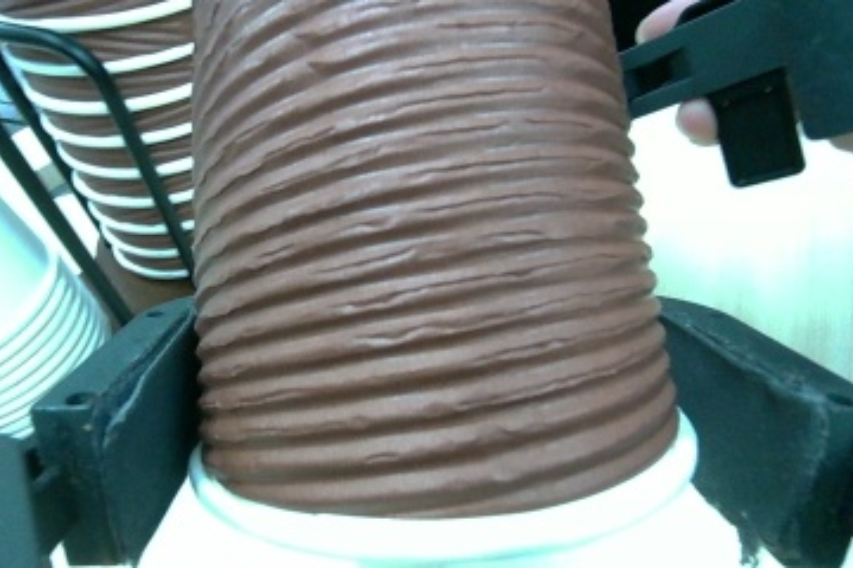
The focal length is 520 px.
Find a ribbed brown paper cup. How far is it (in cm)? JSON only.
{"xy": [434, 377], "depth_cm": 5.3}
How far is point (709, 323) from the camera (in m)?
0.075
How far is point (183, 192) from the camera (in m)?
0.209
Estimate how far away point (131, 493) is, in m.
0.065
